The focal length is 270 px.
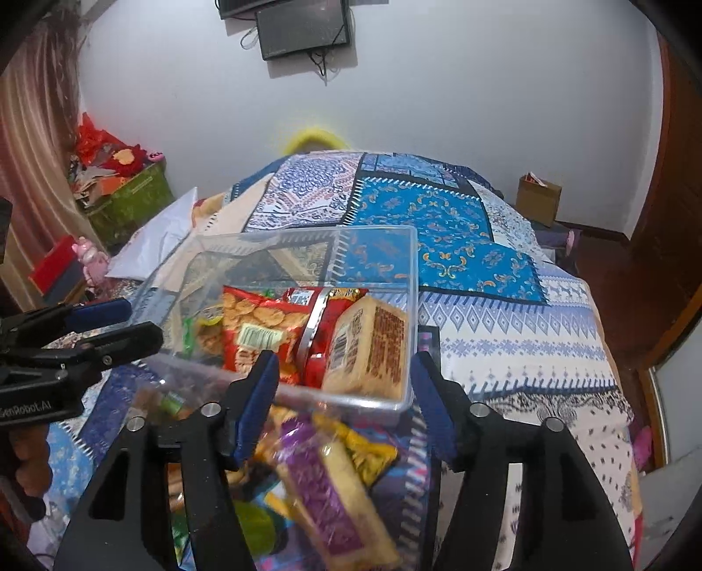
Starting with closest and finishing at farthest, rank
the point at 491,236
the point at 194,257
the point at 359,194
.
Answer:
the point at 194,257 < the point at 491,236 < the point at 359,194

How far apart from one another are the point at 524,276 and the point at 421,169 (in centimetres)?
32.3

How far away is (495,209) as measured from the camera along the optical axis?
413 millimetres

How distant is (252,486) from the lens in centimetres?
15.9

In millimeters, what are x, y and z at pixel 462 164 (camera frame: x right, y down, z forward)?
(597, -635, 1158)

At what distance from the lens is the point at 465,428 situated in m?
0.070

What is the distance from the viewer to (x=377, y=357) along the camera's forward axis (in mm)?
174

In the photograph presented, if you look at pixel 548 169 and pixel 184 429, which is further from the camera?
pixel 548 169

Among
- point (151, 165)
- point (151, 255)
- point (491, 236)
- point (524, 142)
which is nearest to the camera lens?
point (491, 236)

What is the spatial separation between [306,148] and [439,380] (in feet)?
4.451

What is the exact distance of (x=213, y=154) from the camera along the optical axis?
127.6 cm

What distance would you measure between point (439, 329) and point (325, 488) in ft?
0.579

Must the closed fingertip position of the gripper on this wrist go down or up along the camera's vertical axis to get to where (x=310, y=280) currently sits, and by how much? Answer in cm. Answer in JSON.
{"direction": "up", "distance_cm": 5.0}

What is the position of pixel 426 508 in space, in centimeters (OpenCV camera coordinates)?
(5.5, 14.3, 13.1)

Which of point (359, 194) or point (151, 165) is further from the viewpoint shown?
point (151, 165)

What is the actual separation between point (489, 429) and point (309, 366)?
158 mm

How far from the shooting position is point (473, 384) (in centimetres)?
20.4

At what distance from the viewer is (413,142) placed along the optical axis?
44.64 inches

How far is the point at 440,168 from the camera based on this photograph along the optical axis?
563 millimetres

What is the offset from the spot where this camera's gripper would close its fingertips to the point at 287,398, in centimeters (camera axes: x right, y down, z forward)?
(-3.7, 3.3, 3.6)

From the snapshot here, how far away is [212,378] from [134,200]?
155.7cm

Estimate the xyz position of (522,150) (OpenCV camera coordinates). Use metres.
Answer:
(0.906, -0.713, 1.014)

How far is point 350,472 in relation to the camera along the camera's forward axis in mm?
131

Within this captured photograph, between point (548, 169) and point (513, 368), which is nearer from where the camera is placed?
point (513, 368)

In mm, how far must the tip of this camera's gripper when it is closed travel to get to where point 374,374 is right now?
44

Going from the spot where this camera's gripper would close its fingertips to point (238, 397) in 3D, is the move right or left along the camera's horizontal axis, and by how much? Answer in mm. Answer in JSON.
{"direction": "left", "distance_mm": 36}

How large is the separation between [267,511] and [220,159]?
160.3cm
